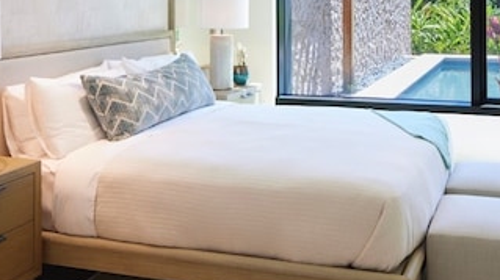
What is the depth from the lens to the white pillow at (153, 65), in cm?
429.1
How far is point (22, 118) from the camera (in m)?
3.35
